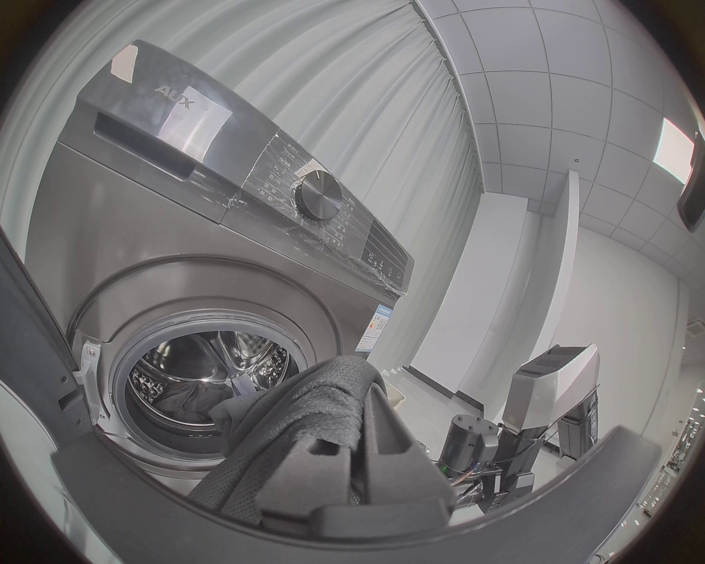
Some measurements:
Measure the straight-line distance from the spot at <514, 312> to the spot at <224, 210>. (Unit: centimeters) Roughly 282 centimeters
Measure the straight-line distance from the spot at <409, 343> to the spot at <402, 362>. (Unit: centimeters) Roughly 29 centimeters
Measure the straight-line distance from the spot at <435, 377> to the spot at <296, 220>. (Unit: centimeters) Roughly 258 centimeters
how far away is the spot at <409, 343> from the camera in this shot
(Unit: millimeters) Roughly 2085 millimeters
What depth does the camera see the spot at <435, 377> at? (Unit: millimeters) Roughly 2142 millimeters
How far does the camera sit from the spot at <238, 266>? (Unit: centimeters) Roughly 19 centimeters
